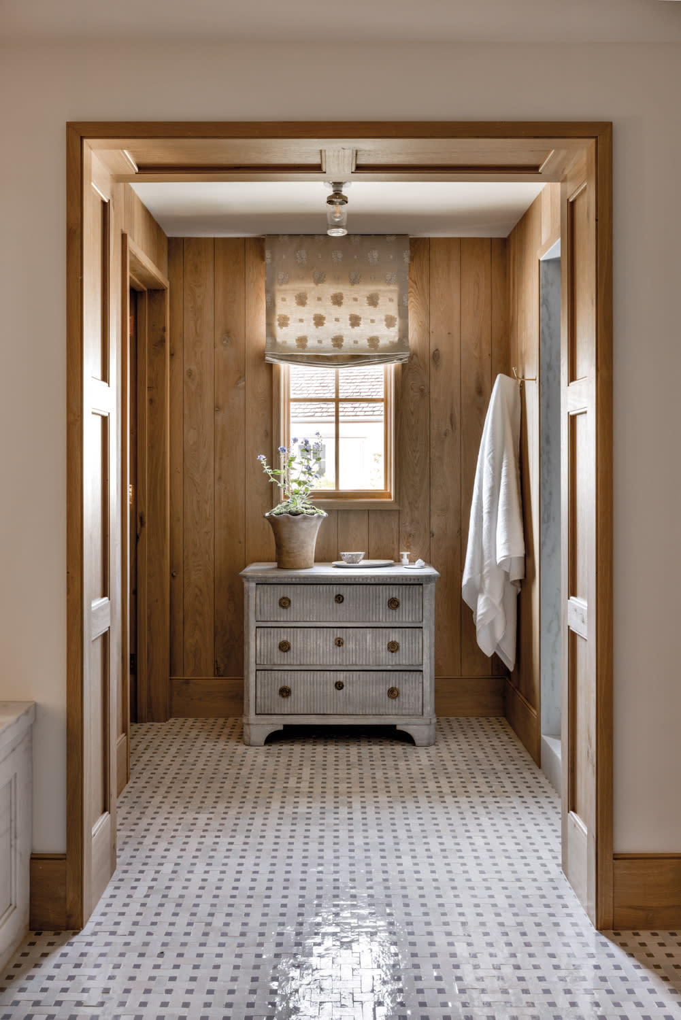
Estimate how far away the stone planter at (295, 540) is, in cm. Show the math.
Edges: (264, 516), (326, 516)
Real span: about 30.5 cm
Span in pixels = 326 - 264 = 62 px
Focal length: about 830 px
Depth = focal length * real span / span in pixels = 830 * 30.5 / 62 = 408.3 cm
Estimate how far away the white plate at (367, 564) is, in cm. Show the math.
Edges: (331, 563), (396, 563)
Real span: about 33.0 cm
Span in pixels = 396 - 331 = 65 px
Depth = focal length * real span / span in pixels = 830 * 33.0 / 65 = 421.4 cm
